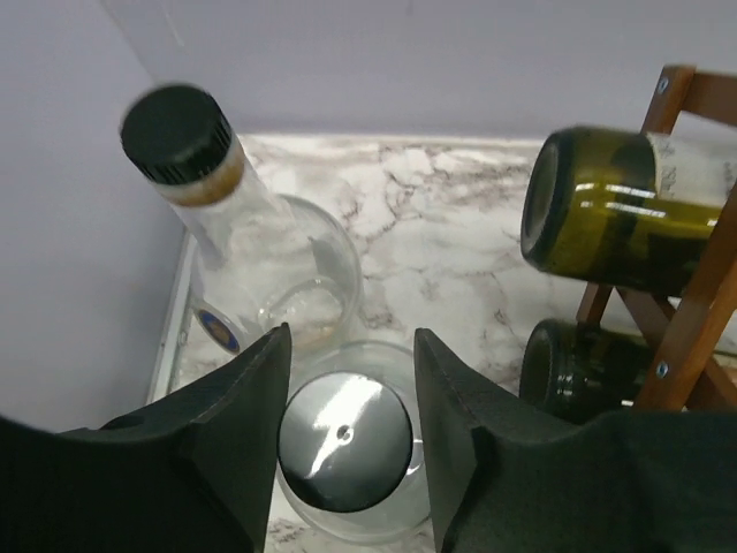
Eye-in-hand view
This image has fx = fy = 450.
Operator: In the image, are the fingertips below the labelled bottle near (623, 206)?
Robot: yes
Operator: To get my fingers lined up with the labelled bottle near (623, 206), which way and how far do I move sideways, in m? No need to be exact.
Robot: 0.12 right
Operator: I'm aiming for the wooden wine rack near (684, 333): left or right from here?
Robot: right
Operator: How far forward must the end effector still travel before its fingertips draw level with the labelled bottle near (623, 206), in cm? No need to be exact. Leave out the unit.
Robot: 7
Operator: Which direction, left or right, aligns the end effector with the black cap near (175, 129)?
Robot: left
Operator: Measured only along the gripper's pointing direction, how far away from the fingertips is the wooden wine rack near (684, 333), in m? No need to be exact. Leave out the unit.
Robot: 0.02
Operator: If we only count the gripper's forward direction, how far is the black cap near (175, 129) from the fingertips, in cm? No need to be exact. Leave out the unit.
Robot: 3
